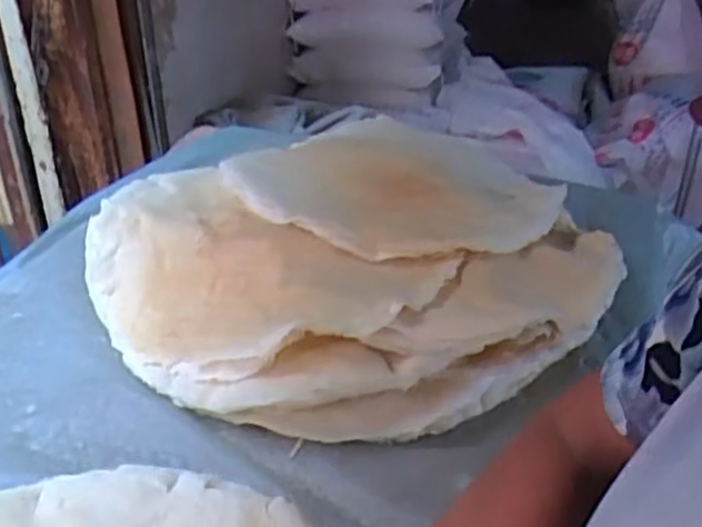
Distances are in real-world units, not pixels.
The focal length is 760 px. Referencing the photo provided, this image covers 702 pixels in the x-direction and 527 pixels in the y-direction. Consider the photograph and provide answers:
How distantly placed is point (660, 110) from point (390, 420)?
194.7 cm

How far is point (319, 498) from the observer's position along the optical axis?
1.888 ft

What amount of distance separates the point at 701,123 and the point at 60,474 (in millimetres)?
1910

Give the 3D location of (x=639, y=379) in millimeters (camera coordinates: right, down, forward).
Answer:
(132, 53, 348)

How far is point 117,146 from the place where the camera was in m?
1.492

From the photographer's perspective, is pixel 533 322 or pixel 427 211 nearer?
pixel 533 322

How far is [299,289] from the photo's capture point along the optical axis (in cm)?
64.5

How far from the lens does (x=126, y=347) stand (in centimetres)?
67.3

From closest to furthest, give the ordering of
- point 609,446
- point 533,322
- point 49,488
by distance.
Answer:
1. point 609,446
2. point 49,488
3. point 533,322

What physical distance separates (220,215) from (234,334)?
14.7 cm

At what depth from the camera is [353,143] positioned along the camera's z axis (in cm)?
89.1

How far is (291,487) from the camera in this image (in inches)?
23.10

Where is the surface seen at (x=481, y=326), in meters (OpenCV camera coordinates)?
(0.105, 0.051, 0.614)

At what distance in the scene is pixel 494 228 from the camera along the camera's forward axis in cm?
74.0

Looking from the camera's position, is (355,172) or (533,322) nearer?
(533,322)

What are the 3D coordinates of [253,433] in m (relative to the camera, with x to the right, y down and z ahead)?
(-0.079, 0.137, 0.618)

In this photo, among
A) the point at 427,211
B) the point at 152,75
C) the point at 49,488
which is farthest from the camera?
the point at 152,75

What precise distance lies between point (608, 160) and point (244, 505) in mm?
2021

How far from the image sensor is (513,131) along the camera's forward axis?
7.875 ft

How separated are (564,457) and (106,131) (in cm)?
127.7

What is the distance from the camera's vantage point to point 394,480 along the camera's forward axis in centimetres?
58.8

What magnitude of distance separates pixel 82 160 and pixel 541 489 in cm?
133.5

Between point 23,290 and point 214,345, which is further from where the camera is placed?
point 23,290
